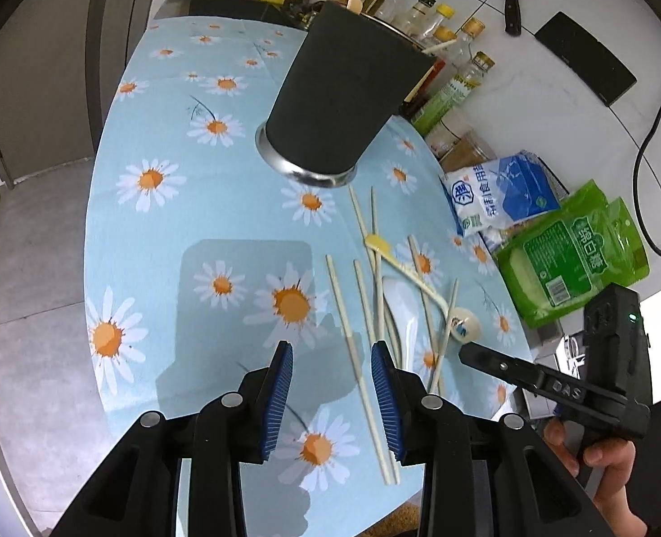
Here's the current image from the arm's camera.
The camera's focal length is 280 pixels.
Prompt: Quick one: how much further out is the surface at (388, 276) than the surface at (228, 375) in metres? Reply in plain English.
Response: The surface at (388, 276) sits 0.096 m further back.

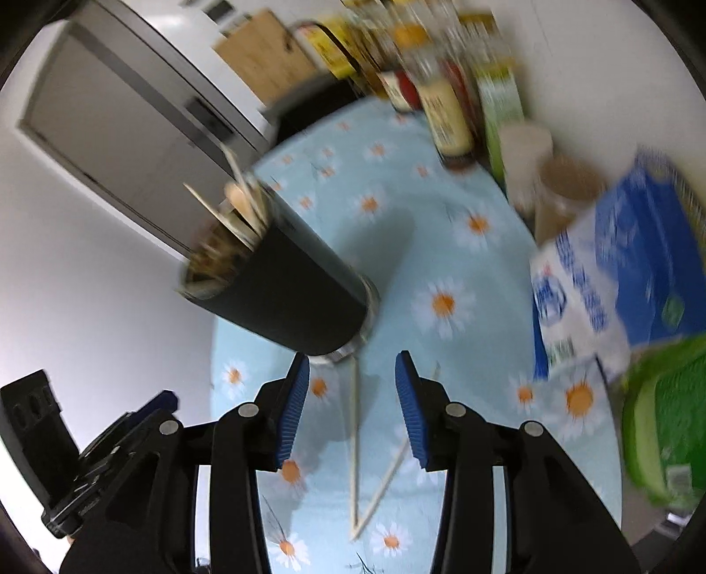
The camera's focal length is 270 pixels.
Prompt: Quick one: how much further out is the surface at (471, 227) than the surface at (433, 422) in metres? Reply in plain English.
Response: The surface at (471, 227) sits 0.194 m further back.

